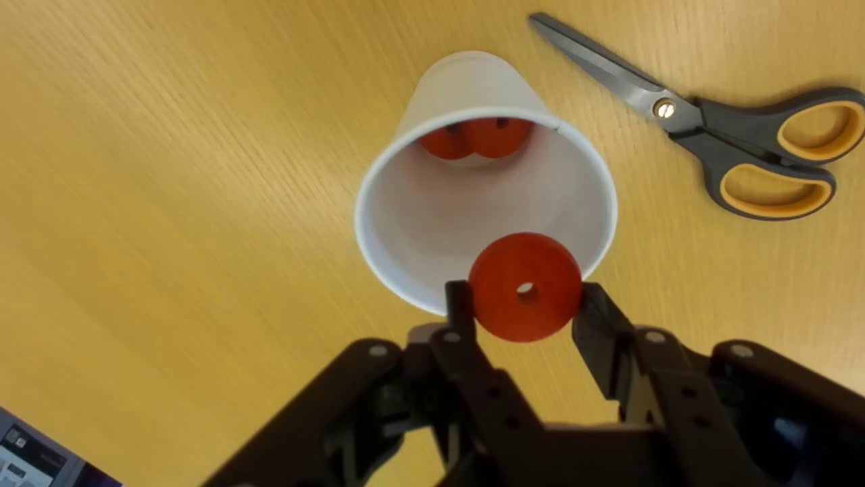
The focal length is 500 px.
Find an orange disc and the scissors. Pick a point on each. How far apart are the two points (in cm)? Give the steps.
Orange disc: pixel (524, 274), depth ~ 16.5 cm
Scissors: pixel (734, 137), depth ~ 25.9 cm
Difference in the image plane ~ 14.3 cm
Depth difference = 25.9 - 16.5 = 9.4 cm
Distance = sqrt(difference in the image plane**2 + depth difference**2) = sqrt(14.3**2 + 9.4**2) = 17.1 cm
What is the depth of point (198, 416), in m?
0.411
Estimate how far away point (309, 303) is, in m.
0.337
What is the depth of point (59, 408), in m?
0.402
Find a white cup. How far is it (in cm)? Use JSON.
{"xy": [440, 207], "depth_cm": 23.7}
